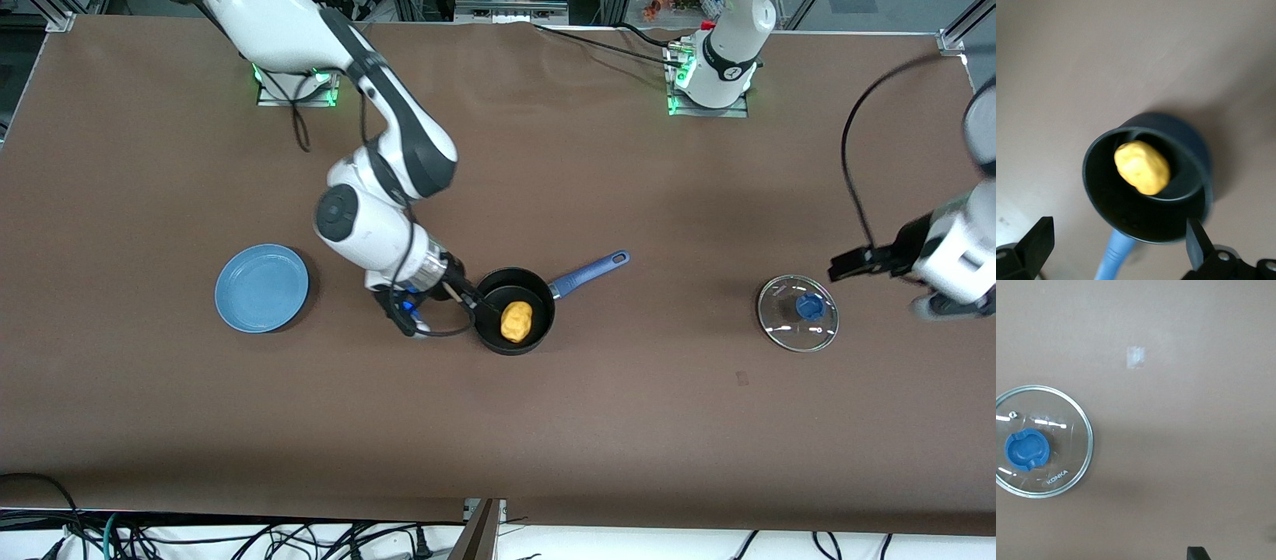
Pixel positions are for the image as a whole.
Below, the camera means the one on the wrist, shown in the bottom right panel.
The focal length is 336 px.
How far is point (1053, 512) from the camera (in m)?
0.52
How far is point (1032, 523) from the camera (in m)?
0.53
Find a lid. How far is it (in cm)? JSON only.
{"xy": [1035, 451], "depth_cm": 46.1}
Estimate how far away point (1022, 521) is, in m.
0.53
